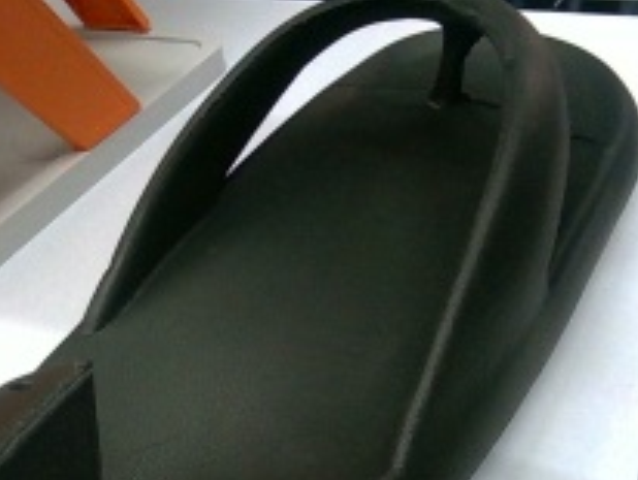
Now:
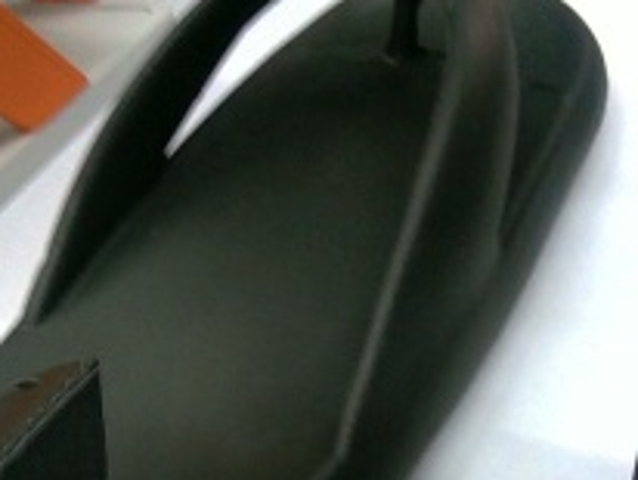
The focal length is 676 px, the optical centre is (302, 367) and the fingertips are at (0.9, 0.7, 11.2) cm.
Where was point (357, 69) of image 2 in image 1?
[403, 111]
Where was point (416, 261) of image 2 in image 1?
[475, 290]
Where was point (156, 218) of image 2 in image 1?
[212, 237]
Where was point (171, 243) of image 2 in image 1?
[226, 261]
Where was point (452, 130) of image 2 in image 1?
[512, 169]
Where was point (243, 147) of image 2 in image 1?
[294, 176]
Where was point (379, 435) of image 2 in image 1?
[434, 453]
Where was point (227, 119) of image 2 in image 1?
[278, 150]
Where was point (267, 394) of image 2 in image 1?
[321, 410]
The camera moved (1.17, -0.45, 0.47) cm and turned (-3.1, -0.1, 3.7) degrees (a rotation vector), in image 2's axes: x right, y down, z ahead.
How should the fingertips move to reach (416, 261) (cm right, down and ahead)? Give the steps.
Match in image 1: (475, 290)
Lens distortion: small
Without the rotation = (475, 290) rotated by (3.1, 0.1, -3.7) degrees = (471, 241)
Disparity in x = 471 - 416 = 55 px
Pixels from centre = 471 - 302 = 169 px
Depth = (focal length * move right - pixels from centre * move ahead) / disparity = (676 * 1.17 - 169 * 0.47) / 55 = (790.92 - 79.43) / 55 = 711.49 / 55 = 12.9 cm
Right of the camera = (x - centre x) * depth / focal length = (416 - 302) * 12.9 / 676 = 2.2 cm
Down from the camera = (y - centre y) * depth / focal length = (261 - 367) * 12.9 / 676 = -2.0 cm
Offset = (right, down, depth) - fingertips = (2.2, -2.0, 12.9) - (0.9, 0.7, 11.2) = (1.3, -2.7, 1.7) cm
Would closing now pinch that exact spot? no
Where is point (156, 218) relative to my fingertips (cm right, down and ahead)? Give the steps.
Match in image 1: (212, 237)
Lens distortion: small
Without the rotation = (212, 237) rotated by (3.1, 0.1, -3.7) degrees = (203, 205)
Disparity in x = 203 - 156 = 47 px
Pixels from centre = 203 - 302 = -99 px
Depth = (focal length * move right - pixels from centre * move ahead) / disparity = (676 * 1.17 - (-99) * 0.47) / 47 = (790.92 - (-46.53)) / 47 = 837.45 / 47 = 17.8 cm
Right of the camera = (x - centre x) * depth / focal length = (156 - 302) * 17.8 / 676 = -3.8 cm
Down from the camera = (y - centre y) * depth / focal length = (218 - 367) * 17.8 / 676 = -3.9 cm
Offset = (right, down, depth) - fingertips = (-3.8, -3.9, 17.8) - (0.9, 0.7, 11.2) = (-4.7, -4.6, 6.6) cm
Would closing now pinch that exact spot? no
